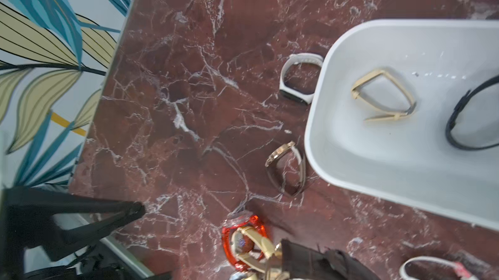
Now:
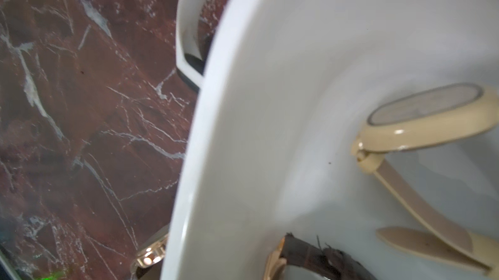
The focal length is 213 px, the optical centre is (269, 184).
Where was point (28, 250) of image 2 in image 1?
[148, 223]
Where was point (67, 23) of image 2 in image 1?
[212, 86]
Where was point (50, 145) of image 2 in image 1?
[187, 146]
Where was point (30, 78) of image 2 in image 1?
[180, 114]
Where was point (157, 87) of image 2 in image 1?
[262, 103]
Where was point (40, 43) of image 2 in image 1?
[192, 97]
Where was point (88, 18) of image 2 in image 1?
[225, 83]
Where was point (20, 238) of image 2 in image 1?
[142, 218]
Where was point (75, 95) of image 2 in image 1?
[211, 116]
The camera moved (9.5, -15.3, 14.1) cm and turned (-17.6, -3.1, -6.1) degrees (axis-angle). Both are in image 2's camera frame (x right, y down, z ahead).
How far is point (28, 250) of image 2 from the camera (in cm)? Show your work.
In image 1: (148, 223)
Lens distortion: small
Without the rotation = (148, 223) rotated by (17.6, 3.1, 6.1) degrees = (163, 145)
Shift in x = 163 − 28 = 135 px
Pixels from centre = 163 − 269 = -106 px
Depth = (focal length × move right − pixels from centre × move ahead) / shift = (213 × 9.5 − (-106) × 14.1) / 135 = (2023.5 − (-1494.6)) / 135 = 3518.1 / 135 = 26.1 cm
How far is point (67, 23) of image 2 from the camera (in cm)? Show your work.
In image 1: (212, 86)
Lens distortion: small, but non-square pixels can throw off triangulation
Depth by eye ≈ 15.9 cm
